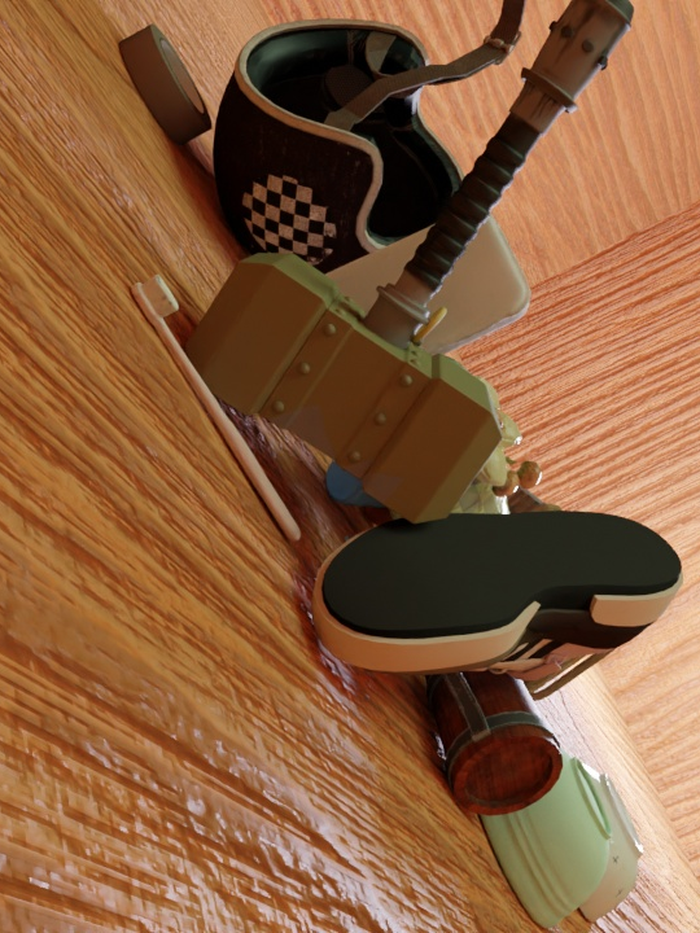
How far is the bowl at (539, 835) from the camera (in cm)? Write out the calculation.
Endpoints: (484, 816), (554, 927)
True span ~ 10.3 cm
Apparent span = sqrt((554 - 484)**2 + (927 - 816)**2) = 131 px
Focal length ~ 1190 px
Distance from the camera = focal length * true span / apparent span = 1190 * 10.3 / 131 = 93.6 cm
